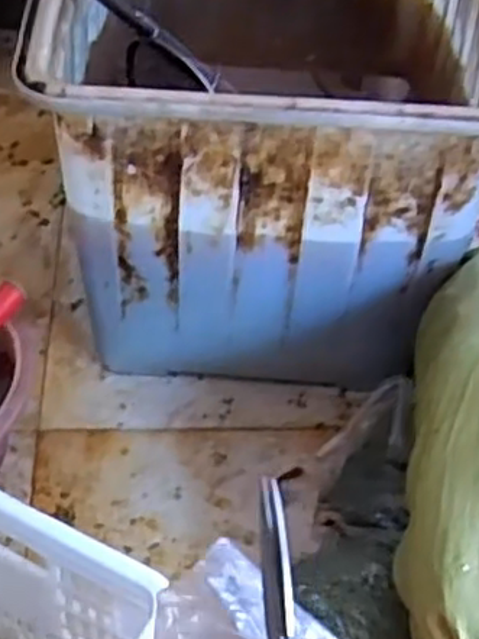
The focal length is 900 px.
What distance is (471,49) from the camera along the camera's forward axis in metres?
1.271

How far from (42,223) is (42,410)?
41.0cm

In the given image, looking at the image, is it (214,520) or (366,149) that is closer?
(366,149)

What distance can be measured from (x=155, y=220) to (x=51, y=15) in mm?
266

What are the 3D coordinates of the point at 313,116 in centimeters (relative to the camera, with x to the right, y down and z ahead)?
(7.1, -19.7, 90.7)

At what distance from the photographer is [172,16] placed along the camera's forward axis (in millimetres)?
1539

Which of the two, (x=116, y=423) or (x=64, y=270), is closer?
(x=116, y=423)

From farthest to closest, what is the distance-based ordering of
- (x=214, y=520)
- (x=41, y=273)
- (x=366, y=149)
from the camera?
(x=41, y=273), (x=214, y=520), (x=366, y=149)

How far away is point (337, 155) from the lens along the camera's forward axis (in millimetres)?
949

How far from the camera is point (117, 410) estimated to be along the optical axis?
3.849 feet

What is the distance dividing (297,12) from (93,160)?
2.337 ft

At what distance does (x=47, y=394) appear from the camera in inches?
46.30

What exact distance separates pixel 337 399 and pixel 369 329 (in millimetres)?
131

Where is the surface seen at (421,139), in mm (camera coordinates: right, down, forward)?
(184, -181, 946)

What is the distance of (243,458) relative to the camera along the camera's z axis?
3.726 feet

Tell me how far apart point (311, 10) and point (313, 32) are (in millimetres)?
38

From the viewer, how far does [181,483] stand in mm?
1109

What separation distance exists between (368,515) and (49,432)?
419 mm

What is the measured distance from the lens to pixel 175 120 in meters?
0.942

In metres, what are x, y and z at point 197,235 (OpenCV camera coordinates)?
(-0.048, -0.094, 1.024)

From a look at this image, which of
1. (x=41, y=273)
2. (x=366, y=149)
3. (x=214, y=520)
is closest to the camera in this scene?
(x=366, y=149)

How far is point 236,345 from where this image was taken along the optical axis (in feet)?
3.798

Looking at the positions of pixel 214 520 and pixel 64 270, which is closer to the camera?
pixel 214 520
